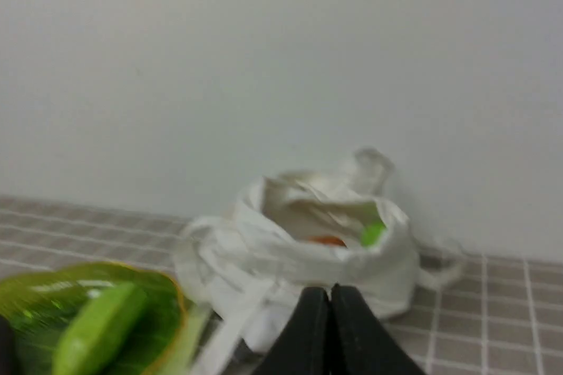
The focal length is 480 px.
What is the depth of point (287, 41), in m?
0.537
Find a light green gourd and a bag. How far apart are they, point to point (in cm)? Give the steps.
Light green gourd: at (94, 336), depth ≈ 40.1 cm
Bag: at (249, 261), depth ≈ 44.8 cm
Gap across the image ≈ 13.5 cm
Depth gap = 44.8 − 40.1 = 4.7 cm
Straight-line distance = √(gap across the image² + depth gap²) = √(13.5² + 4.7²) = 14.3 cm
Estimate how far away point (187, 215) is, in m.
0.699
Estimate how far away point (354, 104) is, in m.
0.552
